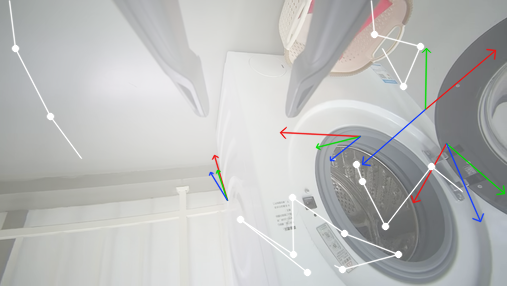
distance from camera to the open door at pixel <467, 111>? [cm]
45.9
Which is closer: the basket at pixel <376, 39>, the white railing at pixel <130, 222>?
basket
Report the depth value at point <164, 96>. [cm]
71.1
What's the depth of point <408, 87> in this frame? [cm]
100.6
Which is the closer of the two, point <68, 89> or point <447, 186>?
point <447, 186>
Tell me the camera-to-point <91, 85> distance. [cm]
61.2
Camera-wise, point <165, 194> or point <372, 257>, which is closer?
point <372, 257>
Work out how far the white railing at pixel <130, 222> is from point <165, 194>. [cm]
24.6
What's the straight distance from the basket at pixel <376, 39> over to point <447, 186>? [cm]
43.7
